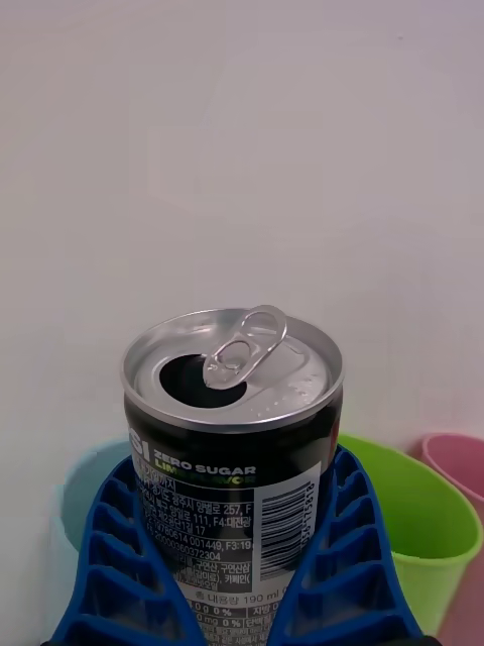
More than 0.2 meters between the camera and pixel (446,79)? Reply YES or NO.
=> YES.
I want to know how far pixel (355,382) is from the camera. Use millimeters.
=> About 393 millimeters from the camera.
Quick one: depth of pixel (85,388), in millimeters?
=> About 305 millimeters.
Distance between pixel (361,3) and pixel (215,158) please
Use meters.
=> Somewhere around 0.167 meters.
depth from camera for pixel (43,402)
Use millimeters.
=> Roughly 298 millimeters from the viewpoint.
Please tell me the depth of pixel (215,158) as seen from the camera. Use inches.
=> I'd estimate 11.6 inches.
